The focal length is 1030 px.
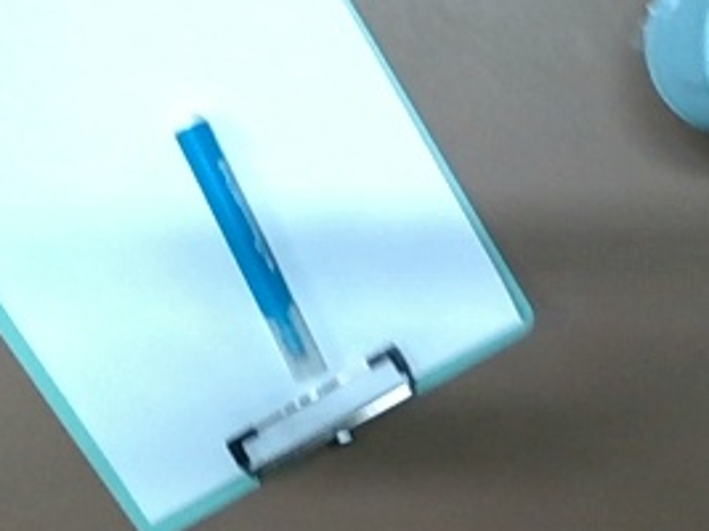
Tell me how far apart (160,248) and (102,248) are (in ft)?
0.090

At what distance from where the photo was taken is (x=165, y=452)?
495 millimetres

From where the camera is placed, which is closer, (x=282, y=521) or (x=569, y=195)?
(x=569, y=195)

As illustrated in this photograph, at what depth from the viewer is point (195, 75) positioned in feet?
1.527

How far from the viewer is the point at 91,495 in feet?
1.649

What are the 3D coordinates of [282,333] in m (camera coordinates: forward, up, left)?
(0.476, -0.032, 0.033)

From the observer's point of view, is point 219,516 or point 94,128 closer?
point 94,128

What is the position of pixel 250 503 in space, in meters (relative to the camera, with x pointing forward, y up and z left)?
(0.500, -0.117, 0.051)

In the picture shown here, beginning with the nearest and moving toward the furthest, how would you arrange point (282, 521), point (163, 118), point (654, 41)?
point (654, 41) → point (163, 118) → point (282, 521)

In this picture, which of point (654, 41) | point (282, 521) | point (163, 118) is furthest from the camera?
point (282, 521)

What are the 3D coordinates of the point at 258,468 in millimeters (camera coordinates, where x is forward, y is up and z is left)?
(488, -98, 46)

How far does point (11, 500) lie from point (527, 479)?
255 millimetres

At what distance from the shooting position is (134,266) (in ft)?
1.578

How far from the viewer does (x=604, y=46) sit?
18.04 inches

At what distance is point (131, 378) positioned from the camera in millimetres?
490

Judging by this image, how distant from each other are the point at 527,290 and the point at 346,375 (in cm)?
9.3

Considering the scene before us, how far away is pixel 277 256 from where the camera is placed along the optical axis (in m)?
0.478

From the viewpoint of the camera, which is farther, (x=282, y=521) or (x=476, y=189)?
(x=282, y=521)

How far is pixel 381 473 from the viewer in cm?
49.6

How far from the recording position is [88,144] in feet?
1.550

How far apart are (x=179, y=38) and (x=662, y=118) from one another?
21.8cm

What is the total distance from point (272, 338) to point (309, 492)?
0.262 feet

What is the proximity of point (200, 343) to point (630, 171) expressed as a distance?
0.701 ft
